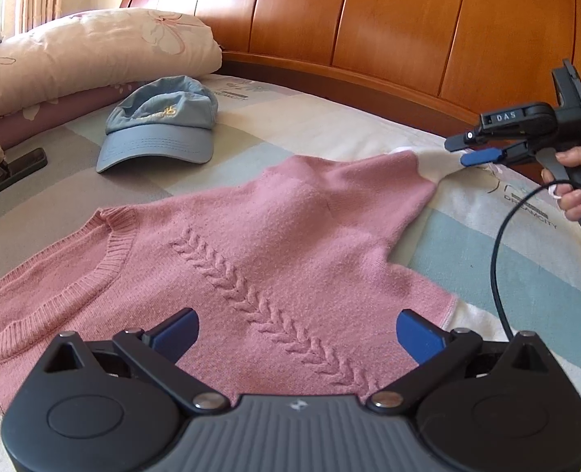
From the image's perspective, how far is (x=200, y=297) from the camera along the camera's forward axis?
187 mm

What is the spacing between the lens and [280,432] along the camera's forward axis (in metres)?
0.051

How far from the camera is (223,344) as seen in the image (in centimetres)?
16.5

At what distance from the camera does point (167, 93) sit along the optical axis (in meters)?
0.424

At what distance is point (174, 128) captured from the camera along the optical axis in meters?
0.341

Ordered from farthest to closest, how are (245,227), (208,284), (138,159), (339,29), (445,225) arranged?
(339,29), (138,159), (445,225), (245,227), (208,284)

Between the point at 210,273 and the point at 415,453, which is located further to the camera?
the point at 210,273

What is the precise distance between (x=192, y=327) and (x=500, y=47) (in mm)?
677

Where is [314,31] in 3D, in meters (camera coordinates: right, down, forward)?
(0.055, -0.492, 0.610)

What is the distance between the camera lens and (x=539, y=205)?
371mm

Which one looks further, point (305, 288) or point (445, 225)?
point (445, 225)

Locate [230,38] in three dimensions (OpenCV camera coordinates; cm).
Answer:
(-17.8, -57.8, 73.8)

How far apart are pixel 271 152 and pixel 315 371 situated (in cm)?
29.5

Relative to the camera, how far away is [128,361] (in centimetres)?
7.7

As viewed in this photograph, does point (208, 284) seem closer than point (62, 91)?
Yes

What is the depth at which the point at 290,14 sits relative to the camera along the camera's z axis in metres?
0.617

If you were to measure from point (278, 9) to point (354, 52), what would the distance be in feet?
0.822

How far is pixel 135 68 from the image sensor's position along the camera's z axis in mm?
493

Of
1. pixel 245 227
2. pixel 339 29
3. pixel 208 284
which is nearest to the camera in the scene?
pixel 208 284

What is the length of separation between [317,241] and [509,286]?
0.625 feet

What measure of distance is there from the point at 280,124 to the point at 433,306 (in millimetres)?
373

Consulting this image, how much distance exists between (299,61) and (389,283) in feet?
2.069

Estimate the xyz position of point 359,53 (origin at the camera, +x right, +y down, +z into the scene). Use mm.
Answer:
(153, -411, 580)
